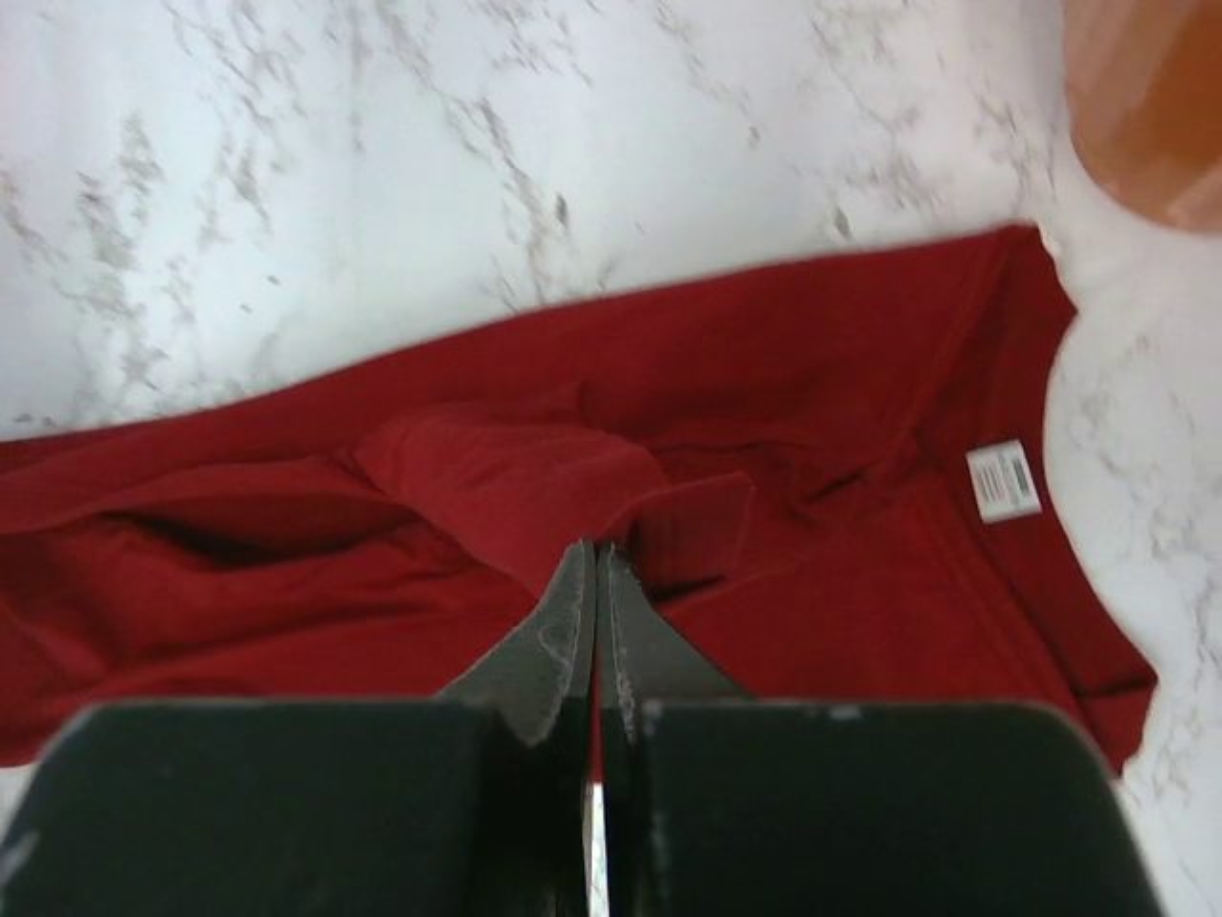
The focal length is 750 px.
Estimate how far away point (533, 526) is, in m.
0.22
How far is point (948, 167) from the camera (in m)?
0.30
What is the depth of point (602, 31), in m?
0.35
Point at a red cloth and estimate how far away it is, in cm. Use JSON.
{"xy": [340, 533], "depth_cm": 36.9}
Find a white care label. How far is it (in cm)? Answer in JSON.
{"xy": [1003, 482], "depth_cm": 28.9}
